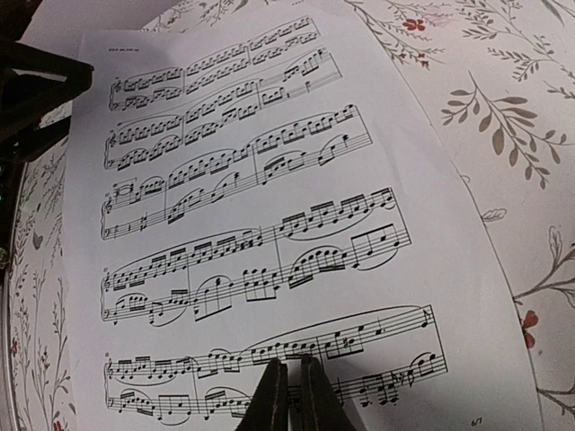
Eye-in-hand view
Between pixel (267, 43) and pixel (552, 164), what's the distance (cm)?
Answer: 17.9
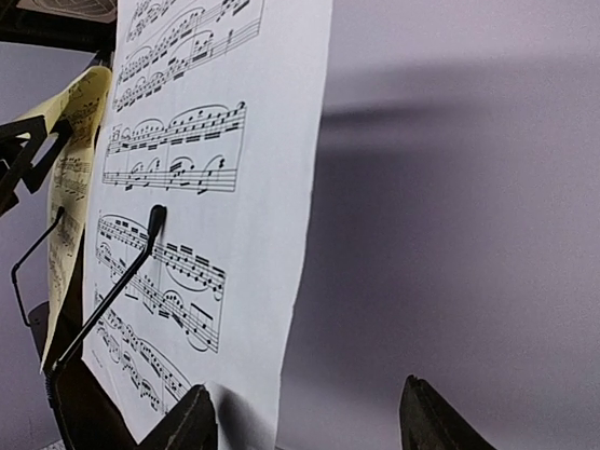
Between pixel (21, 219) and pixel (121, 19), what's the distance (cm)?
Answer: 69.8
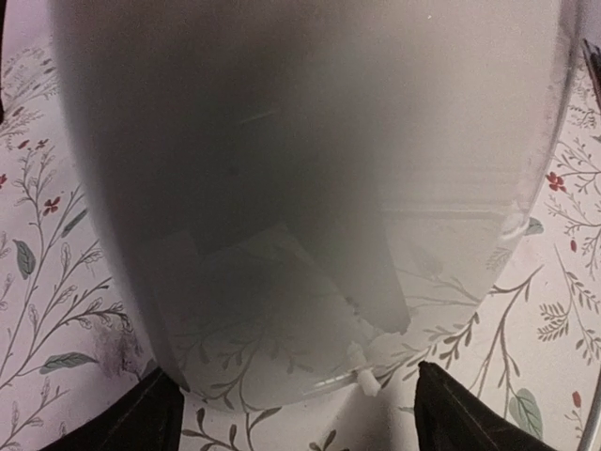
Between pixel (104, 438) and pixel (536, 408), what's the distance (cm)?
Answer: 15.7
